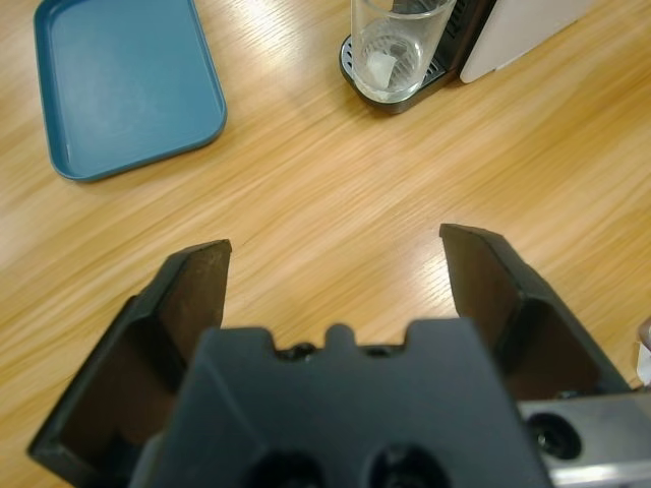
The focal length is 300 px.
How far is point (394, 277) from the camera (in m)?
0.267
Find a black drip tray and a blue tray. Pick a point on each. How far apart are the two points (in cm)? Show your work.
Black drip tray: pixel (356, 85), depth ≈ 27.2 cm
Blue tray: pixel (127, 82), depth ≈ 29.8 cm
Gap across the image ≈ 22.7 cm
Depth gap = 29.8 - 27.2 = 2.6 cm
Distance = √(gap across the image² + depth gap²) = √(22.7² + 2.6²) = 22.8 cm
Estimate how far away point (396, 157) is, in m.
0.285
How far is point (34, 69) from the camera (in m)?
0.304
